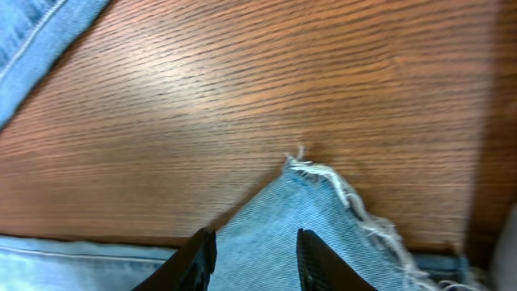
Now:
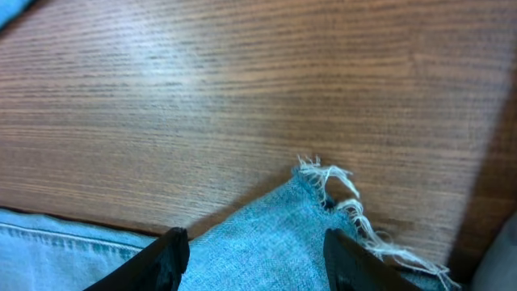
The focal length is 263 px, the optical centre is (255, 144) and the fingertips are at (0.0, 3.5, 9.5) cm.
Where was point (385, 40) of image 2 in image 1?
[365, 48]
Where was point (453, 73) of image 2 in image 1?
[434, 70]
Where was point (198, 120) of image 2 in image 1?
[207, 144]
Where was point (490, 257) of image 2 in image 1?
[503, 243]
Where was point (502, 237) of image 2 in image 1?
[511, 221]
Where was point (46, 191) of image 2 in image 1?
[85, 224]
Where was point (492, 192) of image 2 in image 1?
[495, 177]
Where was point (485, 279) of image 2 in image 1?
[501, 265]
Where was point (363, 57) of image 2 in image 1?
[346, 68]
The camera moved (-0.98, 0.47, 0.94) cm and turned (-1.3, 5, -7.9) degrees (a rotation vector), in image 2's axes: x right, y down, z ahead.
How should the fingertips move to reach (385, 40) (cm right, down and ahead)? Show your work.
In image 1: (365, 48)
Lens distortion: small
Without the rotation = (365, 48) rotated by (1.3, -5, 7.9) degrees = (352, 59)
Parallax in x = 352 - 385 = -33 px
Pixels from centre = 352 - 255 = 97 px
Depth = (focal length × move right - pixels from centre × move ahead) / parallax = (263 × (-0.98) - 97 × 0.94) / (-33) = (-257.74 - 91.18) / (-33) = -348.92 / (-33) = 10.6 cm
Right of the camera = (x - centre x) × depth / focal length = (385 - 255) × 10.6 / 263 = 5.2 cm
Down from the camera = (y - centre y) × depth / focal length = (40 - 144) × 10.6 / 263 = -4.2 cm
Offset = (right, down, depth) - fingertips = (5.2, -4.2, 10.6) - (0.0, 3.5, 9.5) = (5.2, -7.7, 1.1) cm
Between the fingers? no
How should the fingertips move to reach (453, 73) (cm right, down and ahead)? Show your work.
In image 1: (434, 70)
Lens distortion: small
Without the rotation = (434, 70) rotated by (1.3, -5, 7.9) degrees = (411, 90)
Parallax in x = 411 - 453 = -42 px
Pixels from centre = 411 - 255 = 156 px
Depth = (focal length × move right - pixels from centre × move ahead) / parallax = (263 × (-0.98) - 156 × 0.94) / (-42) = (-257.74 - 146.64) / (-42) = -404.38 / (-42) = 9.6 cm
Right of the camera = (x - centre x) × depth / focal length = (453 - 255) × 9.6 / 263 = 7.2 cm
Down from the camera = (y - centre y) × depth / focal length = (73 - 144) × 9.6 / 263 = -2.6 cm
Offset = (right, down, depth) - fingertips = (7.2, -2.6, 9.6) - (0.0, 3.5, 9.5) = (7.2, -6.1, 0.1) cm
Between the fingers? no
